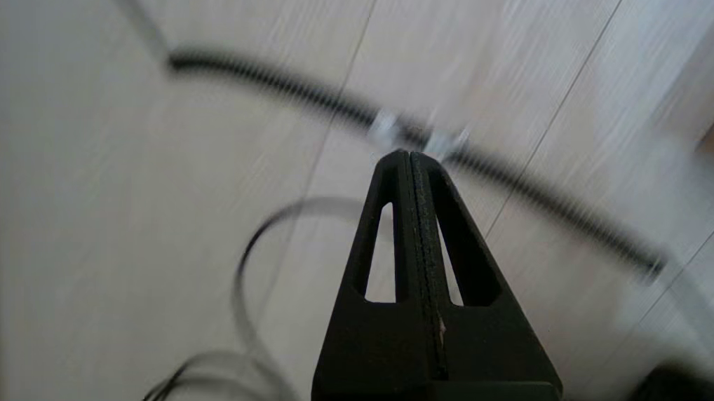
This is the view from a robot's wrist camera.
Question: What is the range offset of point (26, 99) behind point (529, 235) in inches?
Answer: In this image, point (26, 99) is behind point (529, 235) by roughly 3.7 inches.

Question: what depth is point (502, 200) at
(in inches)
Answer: Point (502, 200) has a depth from the camera of 19.3 inches.

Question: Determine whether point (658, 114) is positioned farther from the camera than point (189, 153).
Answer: Nope

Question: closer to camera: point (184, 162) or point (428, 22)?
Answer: Comparing point (184, 162) with point (428, 22), the nearer to the camera is point (428, 22).

